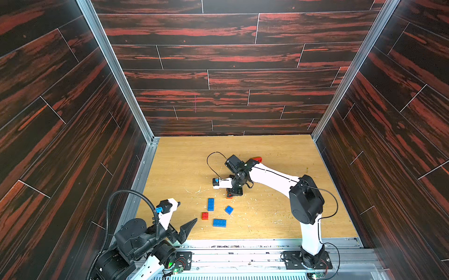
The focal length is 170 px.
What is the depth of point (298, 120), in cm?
115.2
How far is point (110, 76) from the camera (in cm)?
85.1
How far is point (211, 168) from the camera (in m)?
0.81
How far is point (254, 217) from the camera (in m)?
0.87
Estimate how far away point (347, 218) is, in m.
0.88
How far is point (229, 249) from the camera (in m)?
0.80
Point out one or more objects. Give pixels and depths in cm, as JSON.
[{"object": "small blue lego brick", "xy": [229, 209], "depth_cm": 88.4}, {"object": "black corrugated left hose", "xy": [112, 194], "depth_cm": 48.5}, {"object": "aluminium front rail", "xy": [214, 259], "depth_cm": 76.9}, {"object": "long blue lego brick", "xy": [210, 206], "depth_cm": 89.5}]
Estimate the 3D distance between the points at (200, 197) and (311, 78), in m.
0.88
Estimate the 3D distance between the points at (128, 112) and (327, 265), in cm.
126.8
